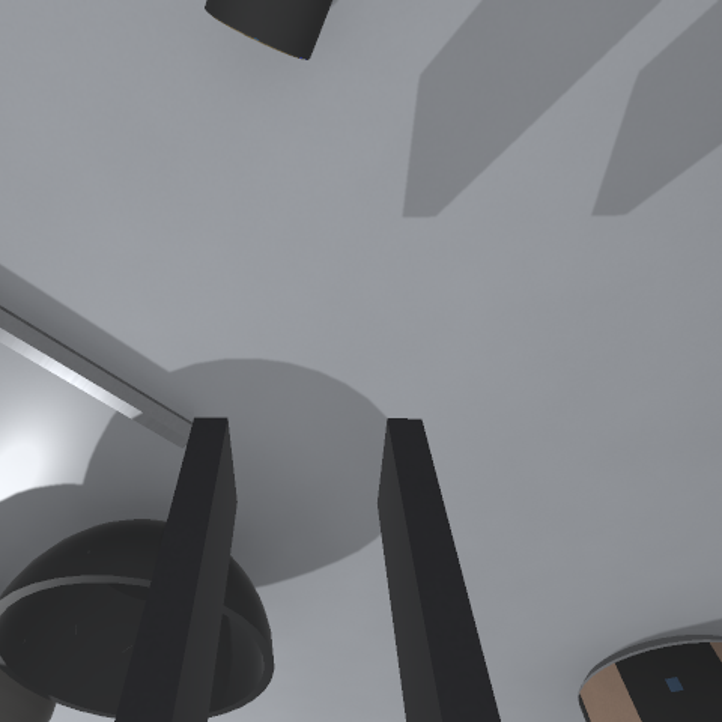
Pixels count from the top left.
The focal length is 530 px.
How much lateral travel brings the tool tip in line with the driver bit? Left: 0.065 m
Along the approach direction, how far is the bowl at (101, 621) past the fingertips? 0.023 m
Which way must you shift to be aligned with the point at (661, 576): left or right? Right
